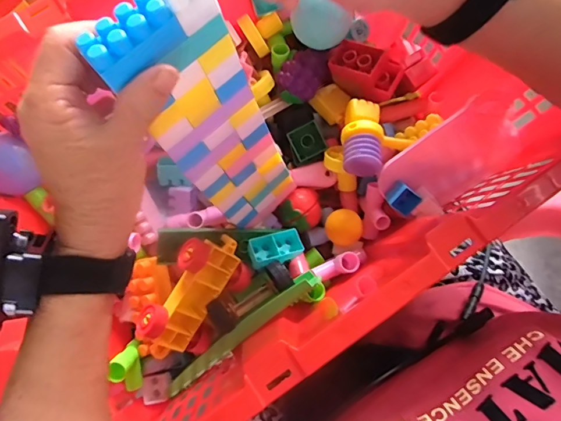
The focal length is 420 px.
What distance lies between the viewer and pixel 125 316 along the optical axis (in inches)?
15.84

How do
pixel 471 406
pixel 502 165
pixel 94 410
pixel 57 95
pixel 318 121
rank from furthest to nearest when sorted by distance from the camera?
1. pixel 318 121
2. pixel 502 165
3. pixel 471 406
4. pixel 94 410
5. pixel 57 95

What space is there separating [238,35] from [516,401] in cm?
38.6

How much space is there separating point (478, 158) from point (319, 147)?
150mm

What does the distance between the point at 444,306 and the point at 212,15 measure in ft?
1.195

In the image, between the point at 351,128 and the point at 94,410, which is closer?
the point at 94,410

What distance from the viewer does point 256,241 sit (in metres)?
0.395

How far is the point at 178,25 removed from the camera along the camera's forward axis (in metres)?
0.215

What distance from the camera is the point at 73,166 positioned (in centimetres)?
21.6

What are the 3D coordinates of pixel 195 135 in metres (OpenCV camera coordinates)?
(-0.057, -0.050, 0.280)

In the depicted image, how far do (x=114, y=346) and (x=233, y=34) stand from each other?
1.060 feet

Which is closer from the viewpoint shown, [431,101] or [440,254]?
[440,254]

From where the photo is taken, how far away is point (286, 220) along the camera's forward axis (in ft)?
1.377

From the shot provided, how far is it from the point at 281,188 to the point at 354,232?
84mm

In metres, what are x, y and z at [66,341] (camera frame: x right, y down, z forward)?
(-0.115, 0.070, 0.227)

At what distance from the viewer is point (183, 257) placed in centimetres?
35.3

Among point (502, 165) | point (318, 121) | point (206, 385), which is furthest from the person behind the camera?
point (318, 121)

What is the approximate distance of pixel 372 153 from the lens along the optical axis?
0.378 meters

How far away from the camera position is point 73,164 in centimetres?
21.6

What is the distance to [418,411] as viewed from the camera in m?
0.300

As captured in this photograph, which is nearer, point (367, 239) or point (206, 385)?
point (206, 385)

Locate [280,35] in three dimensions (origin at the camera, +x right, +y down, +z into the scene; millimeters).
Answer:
(0, -185, 444)

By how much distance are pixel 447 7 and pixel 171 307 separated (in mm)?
300
